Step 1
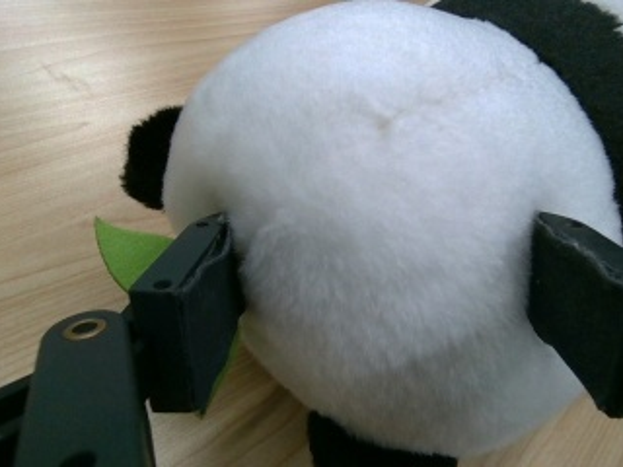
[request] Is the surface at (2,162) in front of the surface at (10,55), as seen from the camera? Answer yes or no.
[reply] Yes
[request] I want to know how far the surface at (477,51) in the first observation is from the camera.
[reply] 10.7 centimetres, roughly.
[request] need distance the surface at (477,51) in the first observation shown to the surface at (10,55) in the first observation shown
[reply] Roughly 23.7 centimetres in a straight line.
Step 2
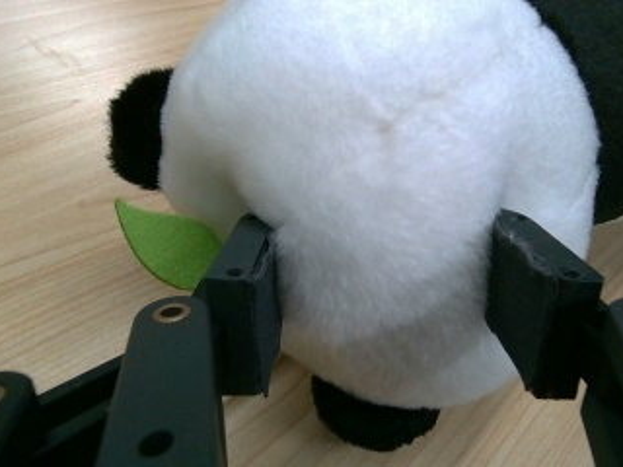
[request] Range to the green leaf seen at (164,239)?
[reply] Looks like 12.4 centimetres.
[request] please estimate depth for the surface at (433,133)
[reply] Close to 9.7 centimetres.
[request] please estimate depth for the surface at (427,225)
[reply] I'd say 8.5 centimetres.
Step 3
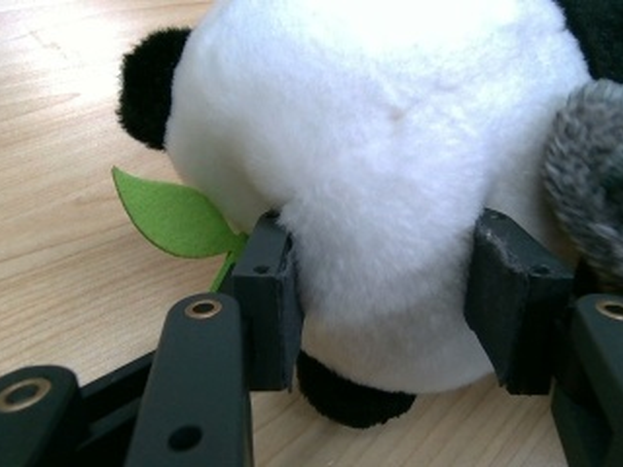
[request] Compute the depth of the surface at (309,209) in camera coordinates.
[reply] Roughly 9.1 centimetres from the viewpoint.
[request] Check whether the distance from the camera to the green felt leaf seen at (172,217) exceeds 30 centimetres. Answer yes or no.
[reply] No
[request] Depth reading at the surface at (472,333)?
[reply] I'd estimate 9.7 centimetres.
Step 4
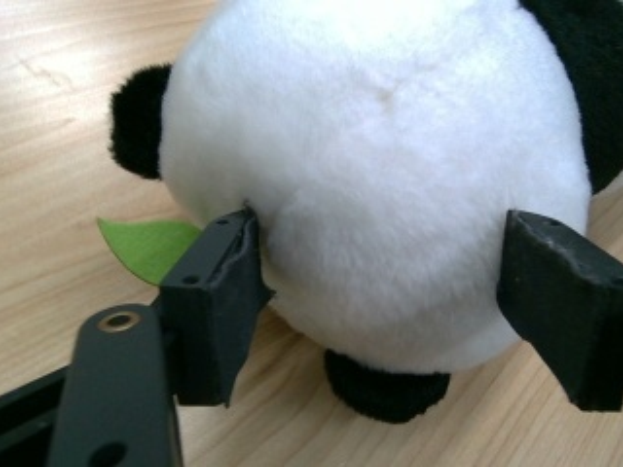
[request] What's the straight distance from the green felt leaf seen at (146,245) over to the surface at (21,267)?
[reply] Straight line: 4.2 centimetres.
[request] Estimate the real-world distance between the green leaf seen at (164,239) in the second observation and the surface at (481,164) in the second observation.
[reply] ~8.8 centimetres
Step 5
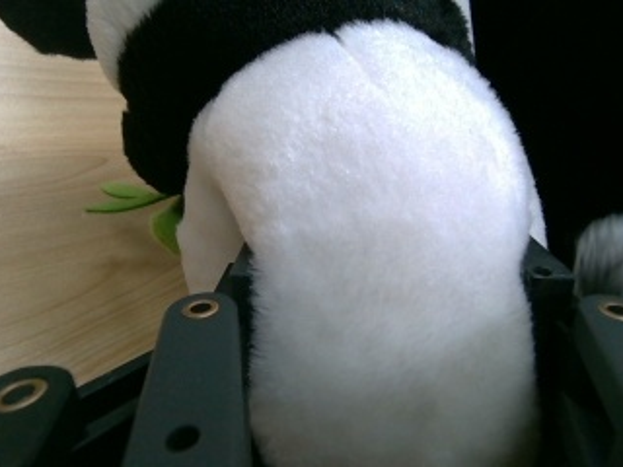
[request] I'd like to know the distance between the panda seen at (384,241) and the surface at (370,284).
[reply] They're about 0.8 centimetres apart.
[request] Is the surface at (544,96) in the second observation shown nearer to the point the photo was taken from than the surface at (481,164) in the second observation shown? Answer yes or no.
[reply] No
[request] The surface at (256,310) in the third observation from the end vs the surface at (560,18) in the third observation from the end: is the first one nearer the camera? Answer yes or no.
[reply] Yes
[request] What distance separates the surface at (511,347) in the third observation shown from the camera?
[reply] 7.3 centimetres or so.
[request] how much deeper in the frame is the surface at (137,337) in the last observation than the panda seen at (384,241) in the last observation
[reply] I'd say 11.3 centimetres.
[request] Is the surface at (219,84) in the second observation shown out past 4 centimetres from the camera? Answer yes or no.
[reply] Yes
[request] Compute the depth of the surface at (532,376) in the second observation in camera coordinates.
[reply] Looks like 7.4 centimetres.
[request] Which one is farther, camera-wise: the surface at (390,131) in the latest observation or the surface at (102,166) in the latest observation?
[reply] The more distant is the surface at (102,166) in the latest observation.
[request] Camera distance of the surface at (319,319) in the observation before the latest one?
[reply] It's 10.6 centimetres away.
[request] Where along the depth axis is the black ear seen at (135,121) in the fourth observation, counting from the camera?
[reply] About 12.2 centimetres from the camera.
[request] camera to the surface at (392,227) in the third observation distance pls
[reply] The depth is 8.8 centimetres.
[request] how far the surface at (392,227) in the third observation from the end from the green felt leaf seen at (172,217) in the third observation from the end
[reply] Roughly 6.8 centimetres in a straight line.
